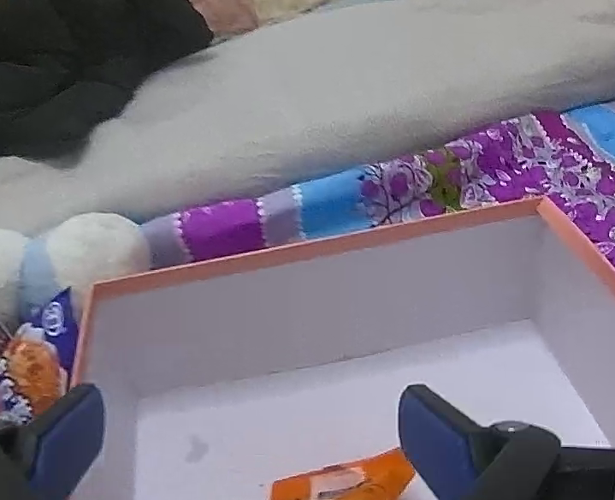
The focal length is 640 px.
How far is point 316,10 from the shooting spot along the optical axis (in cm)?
106.7

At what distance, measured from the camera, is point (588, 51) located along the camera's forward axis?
0.782 meters

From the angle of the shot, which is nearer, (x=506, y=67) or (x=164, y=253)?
(x=164, y=253)

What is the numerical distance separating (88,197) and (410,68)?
1.393 ft

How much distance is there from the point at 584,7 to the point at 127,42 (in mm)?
690

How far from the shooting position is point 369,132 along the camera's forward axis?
2.226 ft

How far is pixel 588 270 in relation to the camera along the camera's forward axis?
38.3 cm

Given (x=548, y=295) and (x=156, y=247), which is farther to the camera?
(x=156, y=247)

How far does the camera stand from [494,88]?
28.89 inches

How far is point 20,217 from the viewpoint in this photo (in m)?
0.640

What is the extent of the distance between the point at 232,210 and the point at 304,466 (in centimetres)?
26.7

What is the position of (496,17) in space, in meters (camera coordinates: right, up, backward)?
(0.286, 0.343, -0.875)

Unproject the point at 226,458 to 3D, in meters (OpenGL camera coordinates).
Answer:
(-0.055, -0.145, -0.422)

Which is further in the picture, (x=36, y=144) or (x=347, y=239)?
(x=36, y=144)

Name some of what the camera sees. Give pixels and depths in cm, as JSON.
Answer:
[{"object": "orange packet", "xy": [340, 481], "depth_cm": 36.4}]

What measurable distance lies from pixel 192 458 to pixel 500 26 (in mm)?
726

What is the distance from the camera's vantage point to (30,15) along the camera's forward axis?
837mm

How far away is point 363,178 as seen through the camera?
607mm
